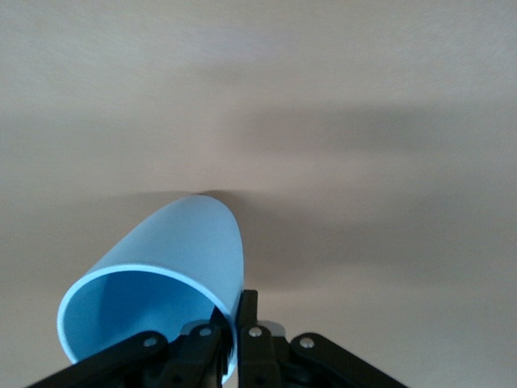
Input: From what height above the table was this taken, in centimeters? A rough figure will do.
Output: Approx. 22 centimetres.
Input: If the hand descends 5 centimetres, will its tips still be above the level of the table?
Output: Yes.
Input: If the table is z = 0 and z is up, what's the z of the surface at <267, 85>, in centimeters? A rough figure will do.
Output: Approx. 0 centimetres.
